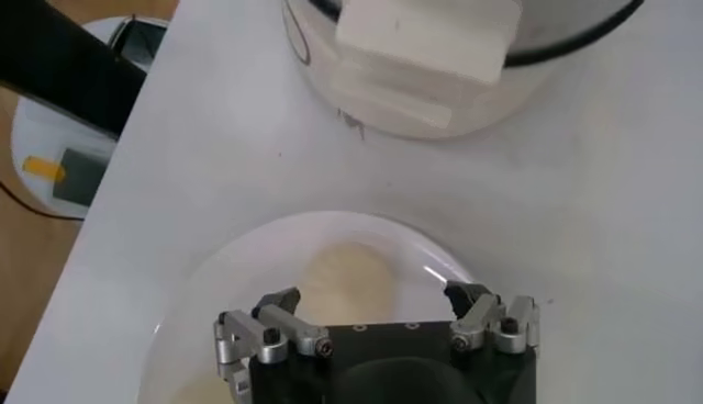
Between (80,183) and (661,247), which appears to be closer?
(661,247)

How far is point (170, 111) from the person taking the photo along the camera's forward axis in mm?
356

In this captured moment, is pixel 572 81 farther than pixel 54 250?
No

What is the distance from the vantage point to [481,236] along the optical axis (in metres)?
0.356

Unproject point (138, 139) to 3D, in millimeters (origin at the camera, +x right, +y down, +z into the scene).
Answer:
(-209, -67, 348)

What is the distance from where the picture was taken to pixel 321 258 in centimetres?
32.8

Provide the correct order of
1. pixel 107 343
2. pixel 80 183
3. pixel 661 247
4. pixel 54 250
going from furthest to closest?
pixel 54 250 > pixel 80 183 > pixel 661 247 > pixel 107 343

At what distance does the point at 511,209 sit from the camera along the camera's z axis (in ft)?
1.193

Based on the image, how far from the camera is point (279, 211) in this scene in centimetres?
34.7

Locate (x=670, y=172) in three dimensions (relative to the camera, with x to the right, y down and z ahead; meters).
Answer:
(0.335, -0.038, 0.380)

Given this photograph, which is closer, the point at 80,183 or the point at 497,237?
the point at 497,237

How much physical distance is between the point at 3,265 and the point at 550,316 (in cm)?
135.1

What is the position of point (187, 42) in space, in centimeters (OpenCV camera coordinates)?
(-17.4, -17.3, 37.2)

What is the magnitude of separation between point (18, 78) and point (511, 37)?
0.795 metres

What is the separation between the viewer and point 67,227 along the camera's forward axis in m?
1.035

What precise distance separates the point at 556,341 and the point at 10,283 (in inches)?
52.51

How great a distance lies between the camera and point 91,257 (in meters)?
0.324

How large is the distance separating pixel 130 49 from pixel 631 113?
1.095 meters

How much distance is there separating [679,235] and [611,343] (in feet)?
0.445

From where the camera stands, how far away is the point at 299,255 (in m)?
0.326

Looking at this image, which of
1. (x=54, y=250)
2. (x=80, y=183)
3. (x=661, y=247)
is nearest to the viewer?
(x=661, y=247)

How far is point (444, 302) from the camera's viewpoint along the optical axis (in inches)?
13.02

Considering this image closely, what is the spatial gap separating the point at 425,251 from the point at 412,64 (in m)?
0.194
